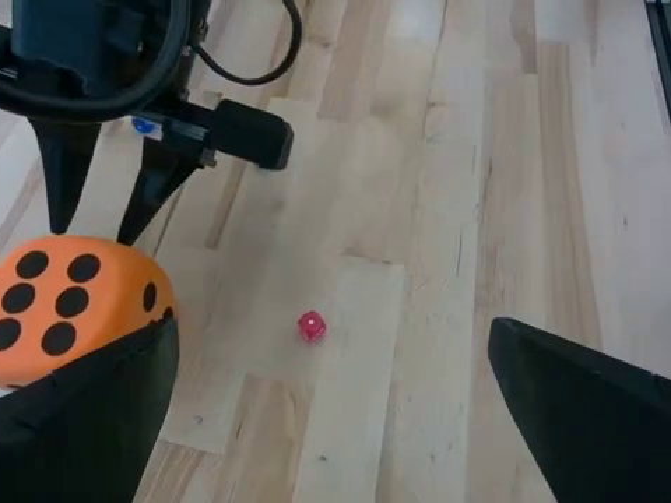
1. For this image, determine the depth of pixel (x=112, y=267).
Approximately 21.5 centimeters.
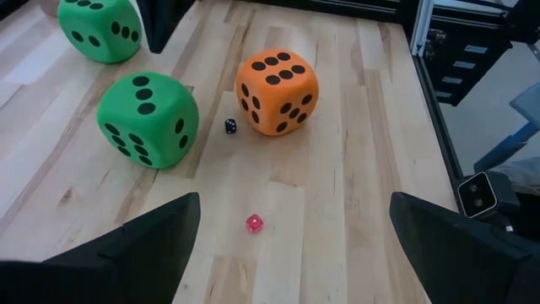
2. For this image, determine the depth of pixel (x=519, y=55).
Approximately 60.5 centimeters.
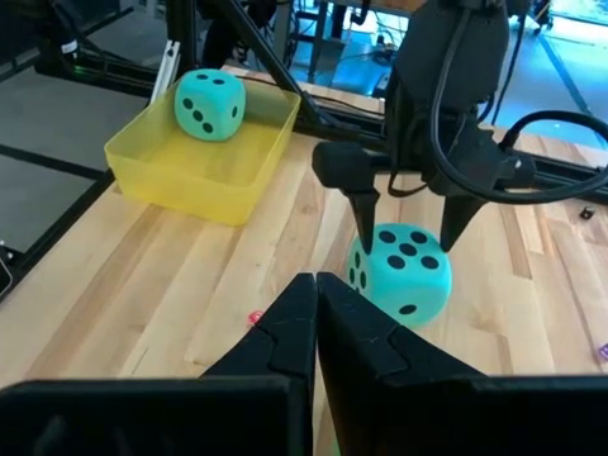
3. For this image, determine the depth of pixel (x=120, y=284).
Approximately 41.4 centimeters.
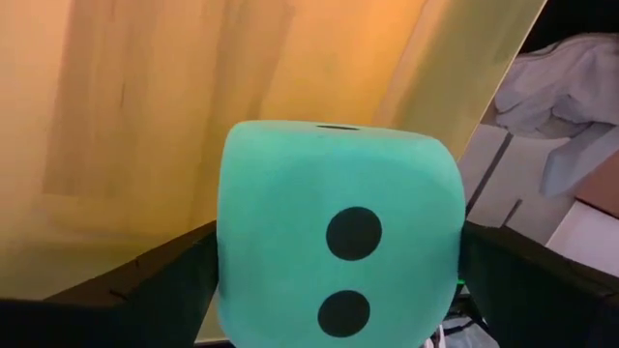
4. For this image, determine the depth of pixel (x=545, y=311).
Approximately 6.9 centimeters.
